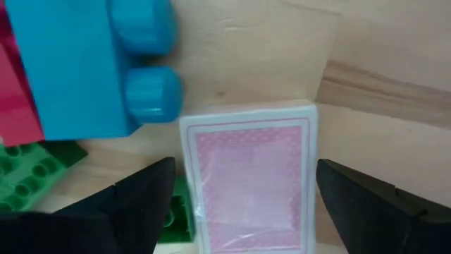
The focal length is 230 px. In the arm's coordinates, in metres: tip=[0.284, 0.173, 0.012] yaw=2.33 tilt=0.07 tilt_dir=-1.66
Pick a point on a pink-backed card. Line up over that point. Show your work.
Pink-backed card: at (263, 207)
Where the gripper would land: (247, 164)
Error right in the image ≈ 0.009 m
Error up in the image ≈ -0.024 m
Image right, in the arm's axes = (cos(yaw), sin(yaw)) = (cos(2.33), sin(2.33)) = (-0.688, 0.725)
Image up, in the arm's axes = (-sin(yaw), cos(yaw)) = (-0.725, -0.688)
Move = error right · image right + error up · image up = 0.009 · (-0.688, 0.725) + (-0.024) · (-0.725, -0.688) = (0.011, 0.023) m
Goal = tip + move = (0.284, 0.173) + (0.011, 0.023) = (0.295, 0.196) m
Length of the move = √(0.011² + 0.023²) = 0.025 m
Lined up before moving (within 0.02 m)? 0.025 ≥ 0.02, so no
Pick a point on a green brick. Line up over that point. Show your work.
Green brick: at (36, 162)
Where the gripper would land: (247, 164)
Error right in the image ≈ -0.105 m
Error up in the image ≈ 0.000 m
Image right, in the arm's axes = (cos(yaw), sin(yaw)) = (cos(2.33), sin(2.33)) = (-0.688, 0.725)
Image up, in the arm's axes = (-sin(yaw), cos(yaw)) = (-0.725, -0.688)
Move = error right · image right + error up · image up = -0.105 · (-0.688, 0.725) + 0.000 · (-0.725, -0.688) = (0.072, -0.076) m
Goal = tip + move = (0.284, 0.173) + (0.072, -0.076) = (0.356, 0.097) m
Length of the move = √(0.072² + (-0.076)²) = 0.105 m
Lined up before moving (within 0.02 m)? 0.105 ≥ 0.02, so no
